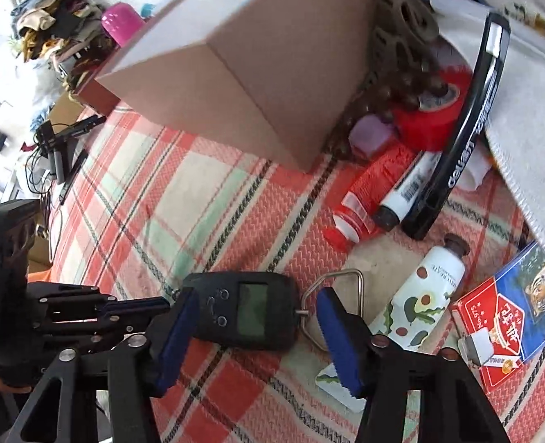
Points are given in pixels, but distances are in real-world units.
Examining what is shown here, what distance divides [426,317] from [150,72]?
230 mm

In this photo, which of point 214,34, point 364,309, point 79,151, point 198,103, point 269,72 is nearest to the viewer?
point 214,34

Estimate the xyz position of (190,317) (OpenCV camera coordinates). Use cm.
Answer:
(-3.5, 4.1, 9.9)

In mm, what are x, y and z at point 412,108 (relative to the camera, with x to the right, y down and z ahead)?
(90, -71, 131)

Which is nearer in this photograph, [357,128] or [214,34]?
[214,34]

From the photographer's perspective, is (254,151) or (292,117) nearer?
(292,117)

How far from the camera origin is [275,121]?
134 millimetres

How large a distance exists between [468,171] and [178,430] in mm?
284

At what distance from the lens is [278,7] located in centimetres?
9.2

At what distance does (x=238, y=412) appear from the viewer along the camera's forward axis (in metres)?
0.135

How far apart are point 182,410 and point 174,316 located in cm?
13.2

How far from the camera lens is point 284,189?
184 mm

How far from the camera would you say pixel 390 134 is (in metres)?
0.148

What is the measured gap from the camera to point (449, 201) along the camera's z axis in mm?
134

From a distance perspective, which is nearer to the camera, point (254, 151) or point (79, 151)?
point (254, 151)

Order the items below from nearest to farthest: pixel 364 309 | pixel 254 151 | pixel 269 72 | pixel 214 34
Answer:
pixel 214 34 → pixel 269 72 → pixel 364 309 → pixel 254 151

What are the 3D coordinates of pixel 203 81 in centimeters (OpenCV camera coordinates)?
(-3.7, -7.8, 12.1)

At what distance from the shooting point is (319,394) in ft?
0.404

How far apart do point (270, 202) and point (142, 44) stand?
0.315 meters

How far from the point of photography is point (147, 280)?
215 millimetres

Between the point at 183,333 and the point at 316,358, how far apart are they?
0.085 metres

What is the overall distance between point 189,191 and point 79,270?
237 millimetres

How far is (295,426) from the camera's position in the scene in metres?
0.119
